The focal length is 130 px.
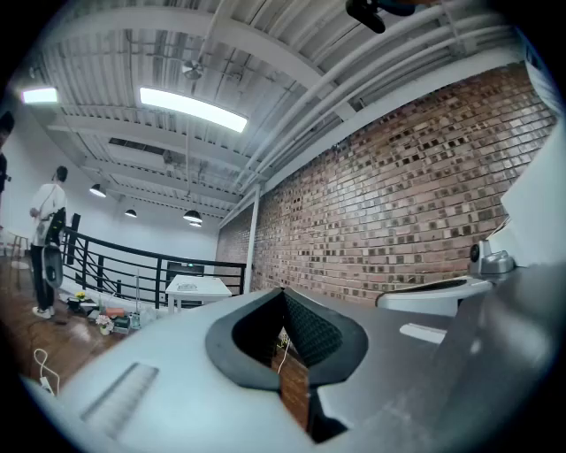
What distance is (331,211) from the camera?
120.0 cm

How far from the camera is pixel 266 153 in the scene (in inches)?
91.89

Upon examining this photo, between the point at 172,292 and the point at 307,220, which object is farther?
the point at 307,220

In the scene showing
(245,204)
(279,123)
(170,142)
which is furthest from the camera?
(245,204)

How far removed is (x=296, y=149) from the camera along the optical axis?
7.163 ft

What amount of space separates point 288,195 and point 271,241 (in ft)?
2.442

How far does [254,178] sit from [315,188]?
1.438 m

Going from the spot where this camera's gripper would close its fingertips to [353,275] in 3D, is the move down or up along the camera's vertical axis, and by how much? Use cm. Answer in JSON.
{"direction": "down", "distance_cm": 33.7}

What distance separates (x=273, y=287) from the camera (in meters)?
1.706

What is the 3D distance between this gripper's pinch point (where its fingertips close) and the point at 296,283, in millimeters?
1403

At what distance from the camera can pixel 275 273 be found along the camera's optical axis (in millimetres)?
1743

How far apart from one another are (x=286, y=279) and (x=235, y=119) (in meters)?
1.820

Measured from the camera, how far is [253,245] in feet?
7.520

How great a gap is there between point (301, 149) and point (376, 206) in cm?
176.4

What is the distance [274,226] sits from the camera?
2.032m

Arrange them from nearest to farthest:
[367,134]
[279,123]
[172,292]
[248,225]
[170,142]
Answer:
[172,292]
[367,134]
[279,123]
[170,142]
[248,225]

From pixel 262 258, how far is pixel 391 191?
76.55 inches

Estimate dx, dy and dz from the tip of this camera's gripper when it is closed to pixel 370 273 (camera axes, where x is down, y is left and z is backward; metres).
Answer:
(0.293, -0.597, -0.677)

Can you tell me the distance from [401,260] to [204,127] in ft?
9.464

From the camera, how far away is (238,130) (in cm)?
120.0

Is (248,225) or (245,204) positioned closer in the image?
(248,225)

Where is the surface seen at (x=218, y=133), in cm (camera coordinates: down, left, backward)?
(-150.6, 106.4, -184.8)

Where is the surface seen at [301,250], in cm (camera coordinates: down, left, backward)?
(30.0, -20.0, -143.3)

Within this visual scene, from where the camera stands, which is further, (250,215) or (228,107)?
(250,215)

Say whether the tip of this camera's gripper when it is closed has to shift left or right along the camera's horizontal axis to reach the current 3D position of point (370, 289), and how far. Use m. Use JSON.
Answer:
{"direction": "right", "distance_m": 0.587}

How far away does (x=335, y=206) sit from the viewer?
1168 millimetres

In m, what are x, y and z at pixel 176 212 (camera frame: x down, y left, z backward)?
(-0.464, 4.620, -4.894)
